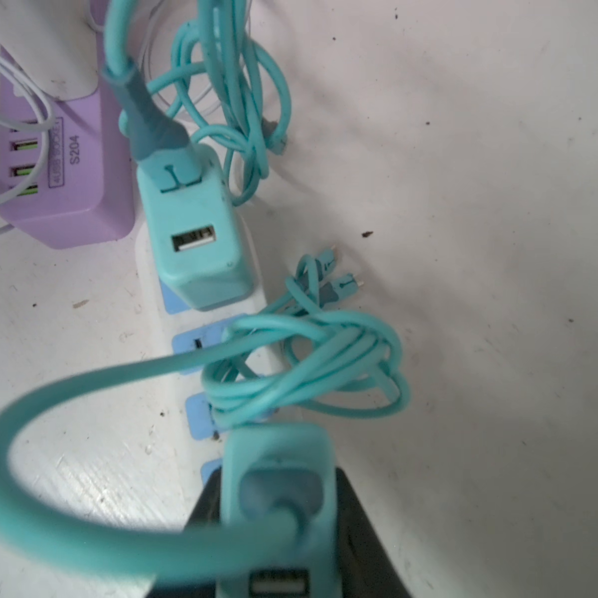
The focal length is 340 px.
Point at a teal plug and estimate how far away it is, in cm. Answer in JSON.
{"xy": [198, 243], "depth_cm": 10.1}
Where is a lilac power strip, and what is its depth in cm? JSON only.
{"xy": [72, 210], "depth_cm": 14.3}
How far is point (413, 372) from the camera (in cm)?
15.5
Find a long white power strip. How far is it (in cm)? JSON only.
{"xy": [188, 329], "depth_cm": 13.3}
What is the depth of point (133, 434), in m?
0.152
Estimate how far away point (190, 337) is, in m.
0.131
